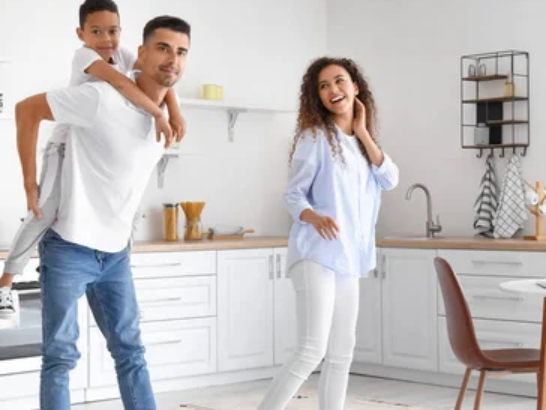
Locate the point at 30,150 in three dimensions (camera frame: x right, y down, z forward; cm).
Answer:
(-74, -16, 353)

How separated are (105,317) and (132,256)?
204 centimetres

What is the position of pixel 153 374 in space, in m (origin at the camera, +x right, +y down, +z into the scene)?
(-0.62, 0.88, 5.97)

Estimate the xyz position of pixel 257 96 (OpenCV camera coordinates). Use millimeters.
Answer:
(-98, -672, 7240)

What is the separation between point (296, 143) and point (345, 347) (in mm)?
728

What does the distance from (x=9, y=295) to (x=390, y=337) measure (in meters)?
3.14

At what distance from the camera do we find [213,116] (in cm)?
699

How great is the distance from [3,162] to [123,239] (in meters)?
2.57

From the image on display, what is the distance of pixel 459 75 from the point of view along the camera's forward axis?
682cm

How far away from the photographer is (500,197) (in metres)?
6.47

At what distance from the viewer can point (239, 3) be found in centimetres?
715

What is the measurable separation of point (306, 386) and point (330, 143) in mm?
2584

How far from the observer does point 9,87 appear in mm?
6074

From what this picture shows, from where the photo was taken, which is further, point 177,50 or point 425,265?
point 425,265

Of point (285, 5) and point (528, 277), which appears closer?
point (528, 277)

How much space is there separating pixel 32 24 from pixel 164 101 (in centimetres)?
263

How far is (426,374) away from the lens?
6355 millimetres

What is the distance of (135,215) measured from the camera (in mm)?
3869

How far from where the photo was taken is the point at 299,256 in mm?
3893

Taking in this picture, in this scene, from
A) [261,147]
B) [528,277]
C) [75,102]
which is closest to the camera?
[75,102]

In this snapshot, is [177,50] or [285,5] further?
[285,5]

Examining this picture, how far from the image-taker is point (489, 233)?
649 centimetres

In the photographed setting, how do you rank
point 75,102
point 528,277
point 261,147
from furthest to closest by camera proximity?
1. point 261,147
2. point 528,277
3. point 75,102
